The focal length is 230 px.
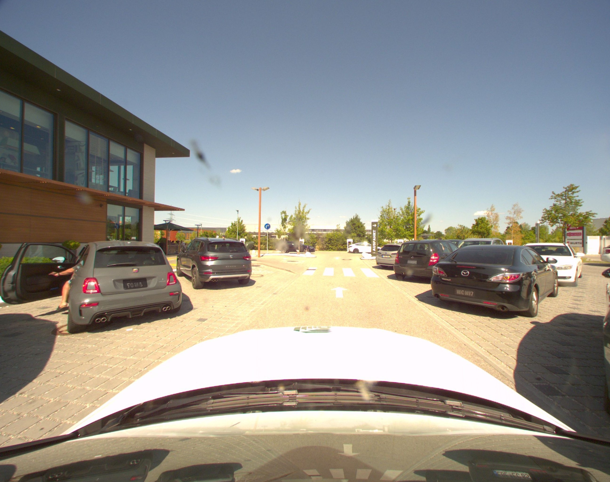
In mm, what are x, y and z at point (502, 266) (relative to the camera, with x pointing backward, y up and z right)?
(-4428, -515, 3754)

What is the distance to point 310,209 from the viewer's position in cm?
2166

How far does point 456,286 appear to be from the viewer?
4.79 m

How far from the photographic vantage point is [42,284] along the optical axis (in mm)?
4333

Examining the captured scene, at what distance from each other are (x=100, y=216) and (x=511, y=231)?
61.6 m

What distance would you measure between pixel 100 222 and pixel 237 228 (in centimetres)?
2695

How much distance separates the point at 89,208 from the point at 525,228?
2991 inches

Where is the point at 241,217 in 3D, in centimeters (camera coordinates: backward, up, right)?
(-4211, 400, -1258)

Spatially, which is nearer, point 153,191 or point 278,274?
point 278,274

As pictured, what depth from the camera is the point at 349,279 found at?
9262 millimetres

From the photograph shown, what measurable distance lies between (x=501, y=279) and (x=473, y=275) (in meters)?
0.44

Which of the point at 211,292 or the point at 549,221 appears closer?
the point at 211,292

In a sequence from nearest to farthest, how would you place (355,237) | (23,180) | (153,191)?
(23,180) → (153,191) → (355,237)

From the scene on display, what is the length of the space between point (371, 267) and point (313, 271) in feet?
11.7

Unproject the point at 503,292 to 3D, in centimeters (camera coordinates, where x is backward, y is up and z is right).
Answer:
(-425, -96, 362)

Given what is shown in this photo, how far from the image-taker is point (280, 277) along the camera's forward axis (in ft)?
32.6

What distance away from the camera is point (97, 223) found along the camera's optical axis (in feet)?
47.0

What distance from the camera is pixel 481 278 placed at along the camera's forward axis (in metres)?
4.51

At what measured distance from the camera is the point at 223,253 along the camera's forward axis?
709 cm

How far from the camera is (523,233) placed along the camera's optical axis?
53.4 metres

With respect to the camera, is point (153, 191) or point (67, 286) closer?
point (67, 286)

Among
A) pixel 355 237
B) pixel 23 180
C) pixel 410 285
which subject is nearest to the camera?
pixel 410 285

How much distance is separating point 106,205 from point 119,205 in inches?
41.5
